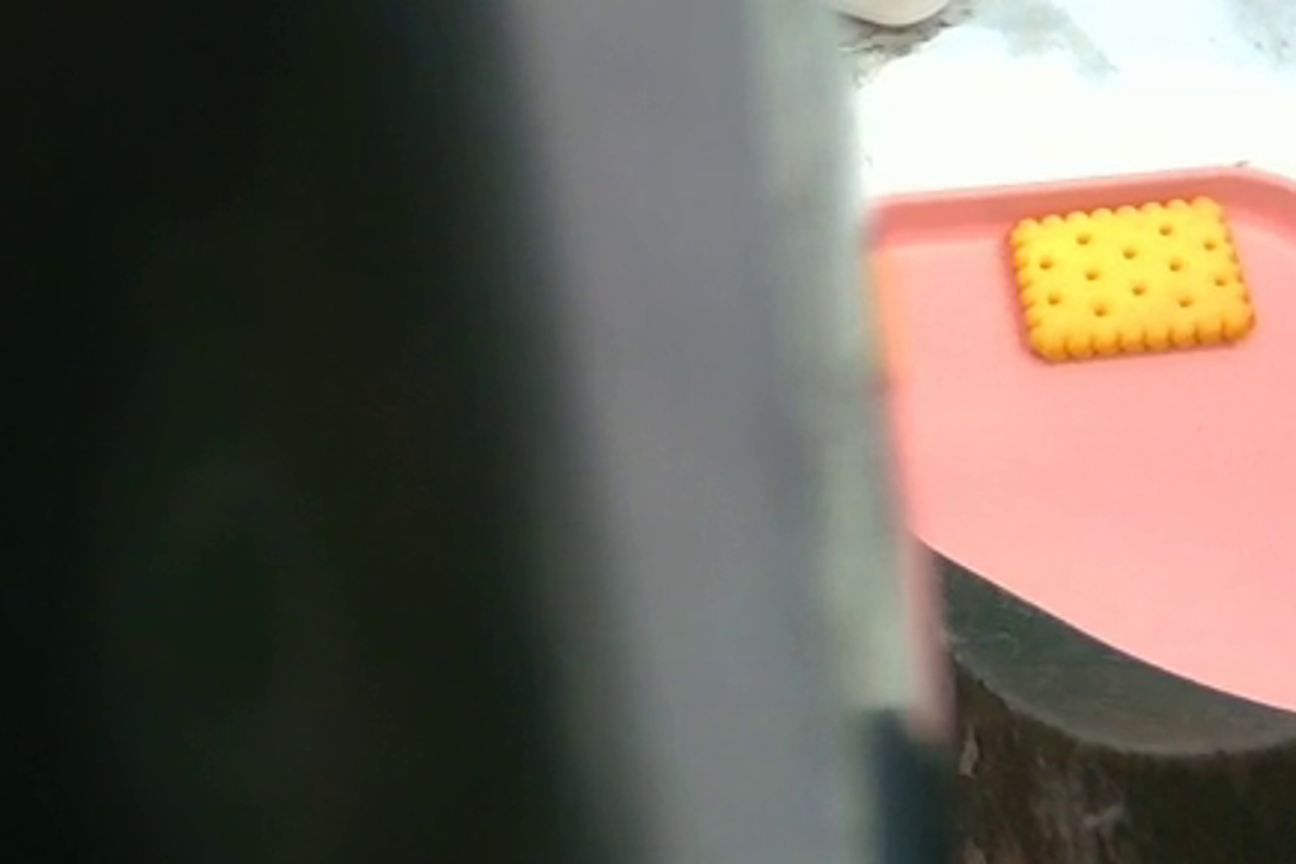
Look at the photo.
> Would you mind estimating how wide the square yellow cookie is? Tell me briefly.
About 3.3 cm across.
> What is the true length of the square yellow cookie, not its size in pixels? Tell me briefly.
It's 4.7 cm long.
